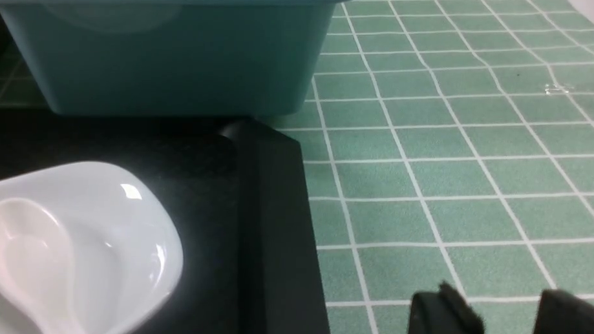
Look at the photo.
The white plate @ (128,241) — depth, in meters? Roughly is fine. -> 0.28 meters
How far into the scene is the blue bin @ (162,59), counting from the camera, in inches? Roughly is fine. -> 14 inches
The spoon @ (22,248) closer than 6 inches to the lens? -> nope
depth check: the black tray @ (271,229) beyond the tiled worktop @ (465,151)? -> nope
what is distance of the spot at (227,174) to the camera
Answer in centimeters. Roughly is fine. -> 36 centimeters
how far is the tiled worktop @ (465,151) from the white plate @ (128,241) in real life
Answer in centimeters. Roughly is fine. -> 23 centimeters
